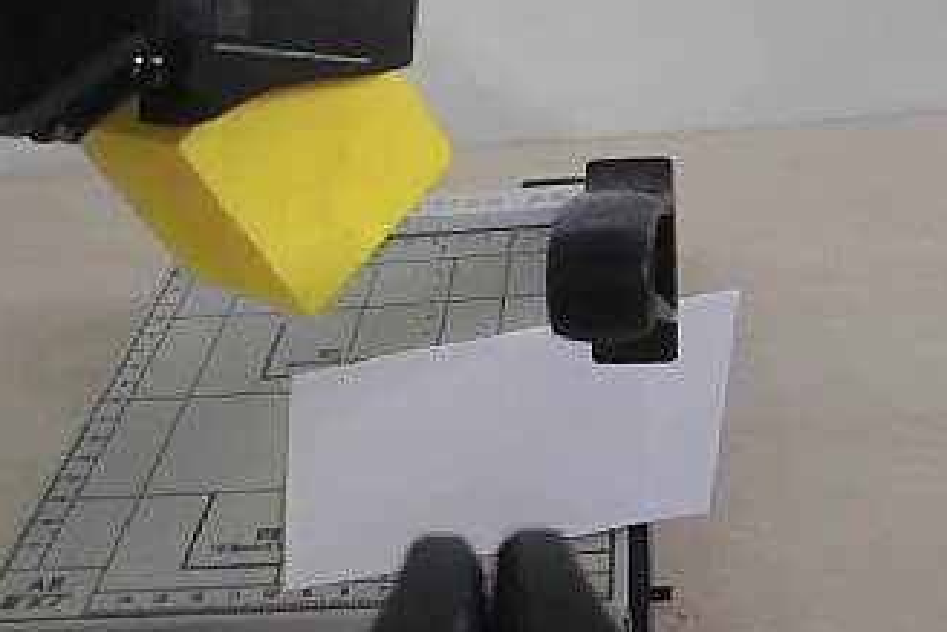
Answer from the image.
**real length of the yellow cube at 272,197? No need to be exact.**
7 centimetres

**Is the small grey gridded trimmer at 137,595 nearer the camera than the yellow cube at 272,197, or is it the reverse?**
The yellow cube

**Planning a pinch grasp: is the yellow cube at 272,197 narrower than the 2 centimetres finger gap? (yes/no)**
No

